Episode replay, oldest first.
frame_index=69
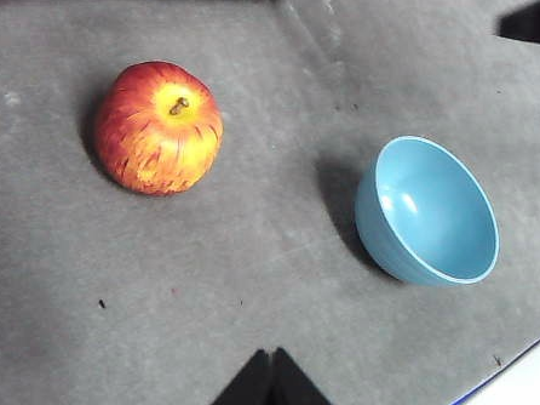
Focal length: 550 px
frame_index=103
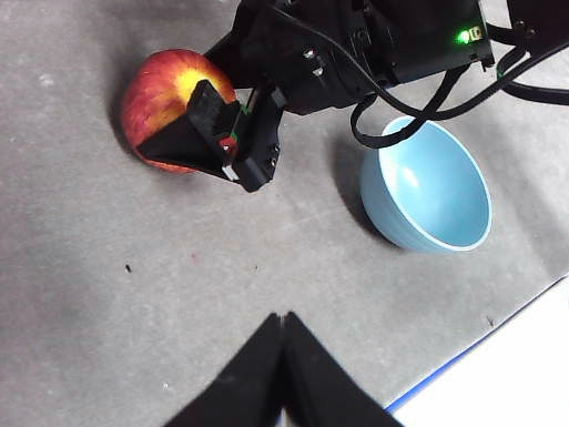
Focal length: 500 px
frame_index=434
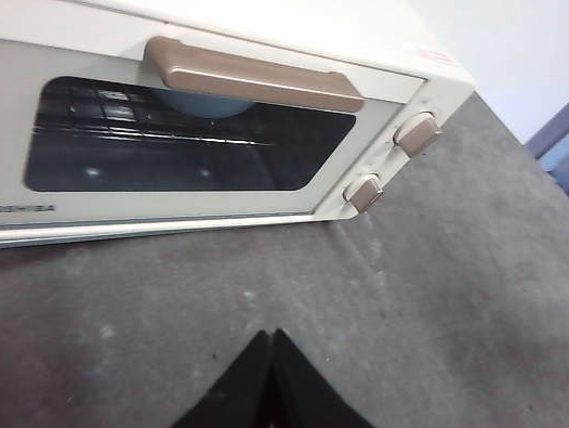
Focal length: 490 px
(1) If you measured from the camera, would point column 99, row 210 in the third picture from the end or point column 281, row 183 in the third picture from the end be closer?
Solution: Looks like point column 99, row 210 in the third picture from the end.
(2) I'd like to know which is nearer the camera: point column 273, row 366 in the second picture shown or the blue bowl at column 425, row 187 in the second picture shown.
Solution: Should be point column 273, row 366 in the second picture shown.
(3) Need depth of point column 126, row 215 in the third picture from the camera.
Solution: Its depth is about 0.358 m.
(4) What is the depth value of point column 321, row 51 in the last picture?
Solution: The depth is 0.297 m.
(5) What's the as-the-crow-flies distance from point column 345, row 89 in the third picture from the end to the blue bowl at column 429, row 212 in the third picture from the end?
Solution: The distance is about 0.139 m.
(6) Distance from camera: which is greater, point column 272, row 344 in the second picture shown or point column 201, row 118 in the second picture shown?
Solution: The more distant is point column 201, row 118 in the second picture shown.
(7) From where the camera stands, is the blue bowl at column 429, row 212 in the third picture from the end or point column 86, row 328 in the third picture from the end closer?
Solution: Point column 86, row 328 in the third picture from the end is nearer the lens.
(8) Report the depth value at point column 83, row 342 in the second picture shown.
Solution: Its depth is about 0.281 m.
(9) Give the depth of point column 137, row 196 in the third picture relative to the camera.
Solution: Around 0.346 m.
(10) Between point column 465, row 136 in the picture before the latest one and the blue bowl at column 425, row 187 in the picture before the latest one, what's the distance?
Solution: Somewhere around 0.131 m.
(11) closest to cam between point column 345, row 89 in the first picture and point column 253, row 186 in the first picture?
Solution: Point column 253, row 186 in the first picture sits closer.
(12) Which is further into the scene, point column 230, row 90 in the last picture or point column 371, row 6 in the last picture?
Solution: I think point column 371, row 6 in the last picture.
